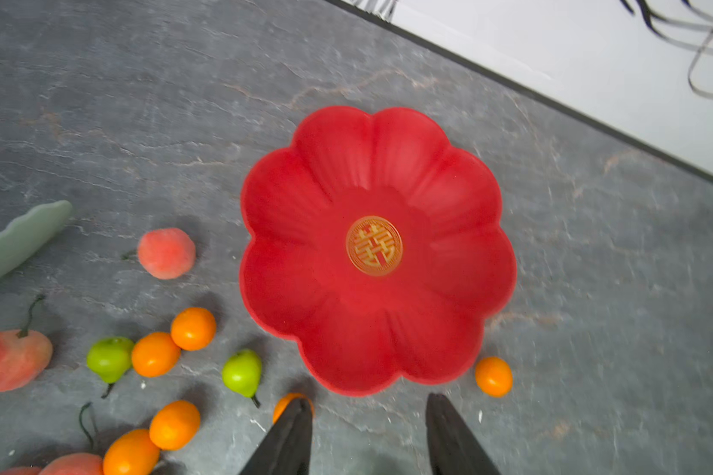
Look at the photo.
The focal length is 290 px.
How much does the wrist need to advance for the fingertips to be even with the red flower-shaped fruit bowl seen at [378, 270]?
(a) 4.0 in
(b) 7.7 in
(b)
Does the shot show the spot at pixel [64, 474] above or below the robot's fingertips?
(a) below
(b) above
(a)
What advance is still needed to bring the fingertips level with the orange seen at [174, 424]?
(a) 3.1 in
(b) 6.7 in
(a)
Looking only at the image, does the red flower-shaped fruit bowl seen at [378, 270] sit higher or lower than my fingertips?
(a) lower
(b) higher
(b)
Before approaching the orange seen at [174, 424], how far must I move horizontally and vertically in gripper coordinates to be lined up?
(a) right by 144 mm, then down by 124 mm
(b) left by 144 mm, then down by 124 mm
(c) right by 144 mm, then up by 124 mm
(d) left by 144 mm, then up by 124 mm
(b)
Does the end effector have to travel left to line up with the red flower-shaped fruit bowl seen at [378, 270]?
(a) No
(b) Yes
(a)
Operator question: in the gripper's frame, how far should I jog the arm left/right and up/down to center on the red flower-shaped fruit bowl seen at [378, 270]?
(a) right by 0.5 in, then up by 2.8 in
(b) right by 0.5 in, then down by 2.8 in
(b)
